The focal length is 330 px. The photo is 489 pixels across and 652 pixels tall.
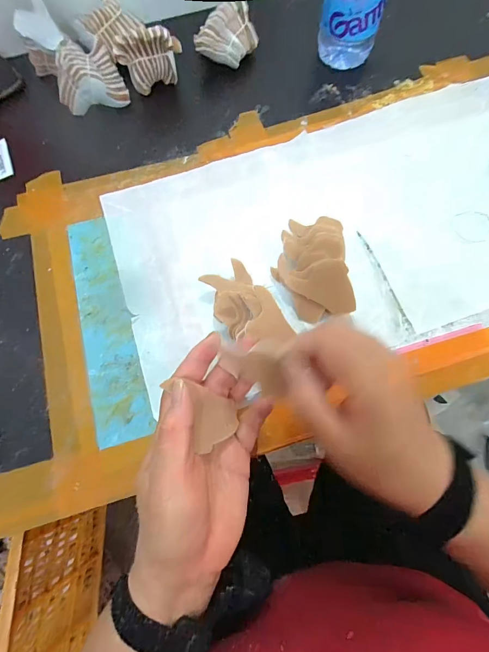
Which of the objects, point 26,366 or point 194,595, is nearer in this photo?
point 194,595

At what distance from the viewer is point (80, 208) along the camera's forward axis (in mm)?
386

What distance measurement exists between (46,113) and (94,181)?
0.139m

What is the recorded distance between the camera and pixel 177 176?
0.397 meters

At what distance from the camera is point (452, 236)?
356 millimetres

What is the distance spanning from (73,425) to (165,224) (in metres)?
0.229

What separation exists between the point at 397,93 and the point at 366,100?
0.040 m

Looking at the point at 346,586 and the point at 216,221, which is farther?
the point at 216,221

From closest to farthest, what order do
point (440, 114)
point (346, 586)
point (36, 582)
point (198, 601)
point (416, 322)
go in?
1. point (198, 601)
2. point (346, 586)
3. point (416, 322)
4. point (440, 114)
5. point (36, 582)

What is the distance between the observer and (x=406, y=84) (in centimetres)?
42.5

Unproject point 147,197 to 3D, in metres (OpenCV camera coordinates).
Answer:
(-0.113, -0.150, 0.389)

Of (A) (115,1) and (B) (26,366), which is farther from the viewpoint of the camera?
(A) (115,1)

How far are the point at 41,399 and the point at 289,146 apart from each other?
38.3 centimetres

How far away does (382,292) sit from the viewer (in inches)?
13.23

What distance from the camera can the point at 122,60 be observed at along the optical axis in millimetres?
393

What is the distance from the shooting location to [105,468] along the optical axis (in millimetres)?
302

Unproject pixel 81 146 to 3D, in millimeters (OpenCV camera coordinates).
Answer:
(-210, -232, 431)

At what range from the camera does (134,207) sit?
385 millimetres

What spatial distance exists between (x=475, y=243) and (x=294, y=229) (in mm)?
189

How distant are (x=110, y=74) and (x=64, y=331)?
320 millimetres

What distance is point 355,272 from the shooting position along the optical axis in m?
0.344

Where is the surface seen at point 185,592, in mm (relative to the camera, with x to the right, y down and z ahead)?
(-37, 168, 210)

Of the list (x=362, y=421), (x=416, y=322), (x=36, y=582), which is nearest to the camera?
(x=362, y=421)
